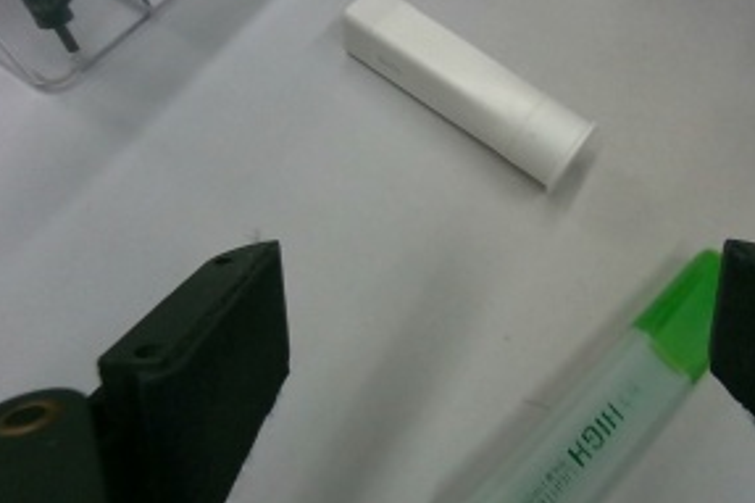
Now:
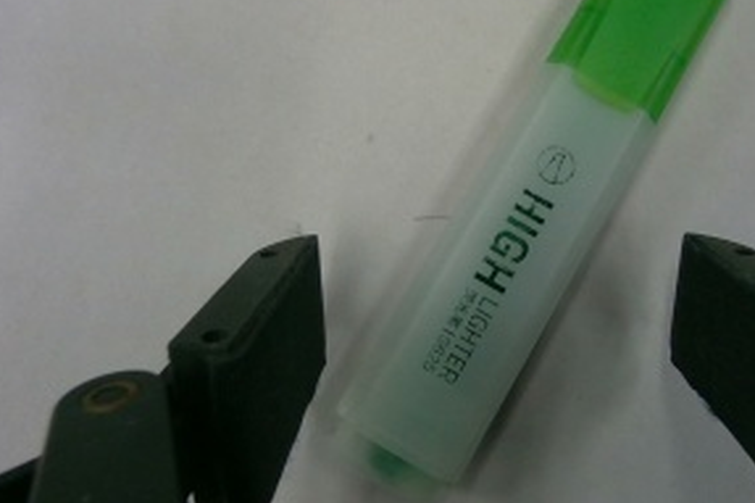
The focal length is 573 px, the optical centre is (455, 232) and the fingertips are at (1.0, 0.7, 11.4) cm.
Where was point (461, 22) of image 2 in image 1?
[579, 283]
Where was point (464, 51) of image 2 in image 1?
[577, 301]
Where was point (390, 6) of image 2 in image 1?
[538, 259]
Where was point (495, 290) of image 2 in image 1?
[578, 464]
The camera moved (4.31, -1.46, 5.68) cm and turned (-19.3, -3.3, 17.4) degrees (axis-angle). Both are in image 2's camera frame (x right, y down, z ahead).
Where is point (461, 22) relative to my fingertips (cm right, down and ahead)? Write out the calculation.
Match in image 1: (579, 283)
Lens distortion: small
Without the rotation = (579, 283) rotated by (19.3, 3.3, -17.4) degrees = (599, 41)
Shift in x = 599 - 461 = 138 px
Pixels from centre = 599 - 455 = 144 px
Depth = (focal length * move right - pixels from centre * move ahead) / shift = (573 * 4.31 - 144 * 5.68) / 138 = (2469.63 - 817.92) / 138 = 1651.71 / 138 = 12.0 cm
Right of the camera = (x - centre x) * depth / focal length = (461 - 455) * 12.0 / 573 = 0.1 cm
Down from the camera = (y - centre y) * depth / focal length = (22 - 232) * 12.0 / 573 = -4.4 cm
Offset = (right, down, depth) - fingertips = (0.1, -4.4, 12.0) - (1.0, 0.7, 11.4) = (-0.9, -5.1, 0.6) cm
Between the fingers? no
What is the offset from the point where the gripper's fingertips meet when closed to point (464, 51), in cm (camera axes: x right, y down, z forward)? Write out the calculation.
Match in image 1: (577, 301)
Lens distortion: small
Without the rotation = (577, 301) rotated by (19.3, 3.3, -17.4) degrees = (601, 61)
Shift in x = 601 - 464 = 137 px
Pixels from centre = 601 - 455 = 146 px
Depth = (focal length * move right - pixels from centre * move ahead) / shift = (573 * 4.31 - 146 * 5.68) / 137 = (2469.63 - 829.28) / 137 = 1640.35 / 137 = 12.0 cm
Right of the camera = (x - centre x) * depth / focal length = (464 - 455) * 12.0 / 573 = 0.2 cm
Down from the camera = (y - centre y) * depth / focal length = (51 - 232) * 12.0 / 573 = -3.8 cm
Offset = (right, down, depth) - fingertips = (0.2, -3.8, 12.0) - (1.0, 0.7, 11.4) = (-0.8, -4.5, 0.6) cm
Between the fingers? no
